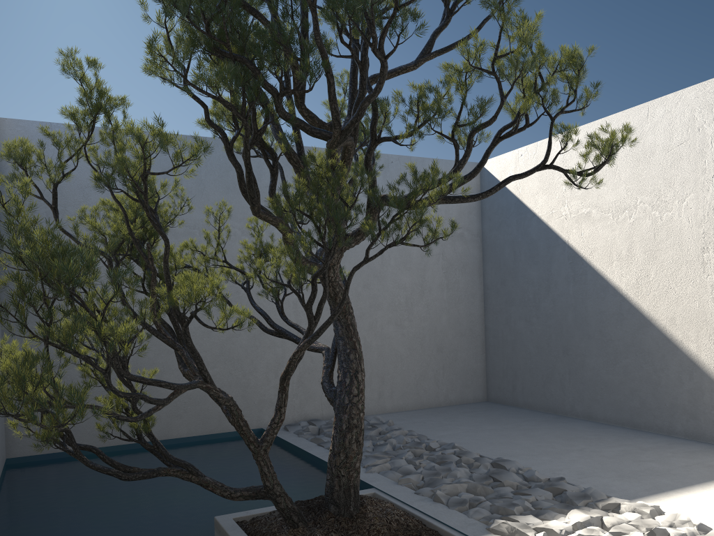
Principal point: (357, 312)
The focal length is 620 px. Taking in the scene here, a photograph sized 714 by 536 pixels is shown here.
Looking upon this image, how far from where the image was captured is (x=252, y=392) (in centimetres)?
590

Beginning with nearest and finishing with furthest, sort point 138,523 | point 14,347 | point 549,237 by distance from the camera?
1. point 14,347
2. point 138,523
3. point 549,237

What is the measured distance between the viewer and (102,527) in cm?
342

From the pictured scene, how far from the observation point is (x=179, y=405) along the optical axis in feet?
18.3

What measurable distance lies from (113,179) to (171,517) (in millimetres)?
2181

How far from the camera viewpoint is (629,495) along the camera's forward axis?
3.53 meters

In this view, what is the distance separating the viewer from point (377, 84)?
2.07 metres

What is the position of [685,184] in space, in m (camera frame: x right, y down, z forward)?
(2.58, -1.00, 4.84)

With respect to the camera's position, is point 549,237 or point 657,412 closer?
point 657,412

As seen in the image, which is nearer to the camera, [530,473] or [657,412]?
[530,473]

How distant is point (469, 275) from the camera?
704 centimetres

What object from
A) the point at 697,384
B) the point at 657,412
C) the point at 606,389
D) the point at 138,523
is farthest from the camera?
the point at 606,389

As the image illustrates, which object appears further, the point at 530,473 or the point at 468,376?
the point at 468,376

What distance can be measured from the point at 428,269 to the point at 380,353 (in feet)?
3.57

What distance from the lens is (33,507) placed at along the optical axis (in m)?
3.84

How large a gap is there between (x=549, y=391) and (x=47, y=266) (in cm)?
548

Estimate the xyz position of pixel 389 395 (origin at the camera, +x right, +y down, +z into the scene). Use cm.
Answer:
(34, 88, 656)

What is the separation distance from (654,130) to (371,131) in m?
3.48

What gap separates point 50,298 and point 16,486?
3388 millimetres

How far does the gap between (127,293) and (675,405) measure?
15.2 feet

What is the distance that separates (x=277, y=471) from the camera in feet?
14.8

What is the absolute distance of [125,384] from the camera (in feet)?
9.12

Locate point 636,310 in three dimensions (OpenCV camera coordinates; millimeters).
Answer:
(2391, -16, 5281)
